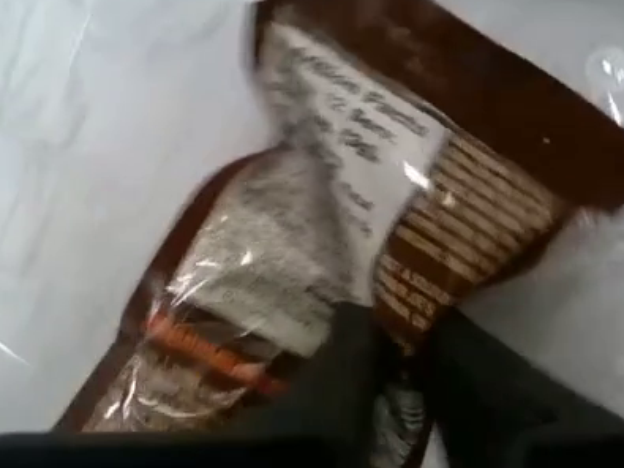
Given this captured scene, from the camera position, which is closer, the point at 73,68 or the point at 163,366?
the point at 163,366

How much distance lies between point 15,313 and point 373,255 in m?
0.100

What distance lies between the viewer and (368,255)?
0.307 ft

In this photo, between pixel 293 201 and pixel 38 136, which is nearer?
pixel 293 201

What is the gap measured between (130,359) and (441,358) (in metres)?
0.059

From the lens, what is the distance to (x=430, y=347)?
3.62 inches

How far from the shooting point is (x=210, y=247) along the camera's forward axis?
0.101 m

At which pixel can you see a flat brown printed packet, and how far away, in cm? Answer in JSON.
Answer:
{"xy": [379, 252], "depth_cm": 9.3}

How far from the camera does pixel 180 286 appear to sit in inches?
3.97

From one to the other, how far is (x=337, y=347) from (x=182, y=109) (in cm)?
6.6

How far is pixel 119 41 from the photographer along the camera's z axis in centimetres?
12.0

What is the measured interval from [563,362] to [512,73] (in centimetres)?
5.6

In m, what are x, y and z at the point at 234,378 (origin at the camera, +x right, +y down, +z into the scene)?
(-0.014, 0.027, 0.097)

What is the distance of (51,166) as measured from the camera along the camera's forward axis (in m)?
0.130

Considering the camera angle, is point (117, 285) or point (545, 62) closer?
point (545, 62)

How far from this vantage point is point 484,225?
89 millimetres

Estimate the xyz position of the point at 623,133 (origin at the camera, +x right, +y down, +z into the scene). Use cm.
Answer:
(5.5, -1.8, 8.6)

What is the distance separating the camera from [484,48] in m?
0.091
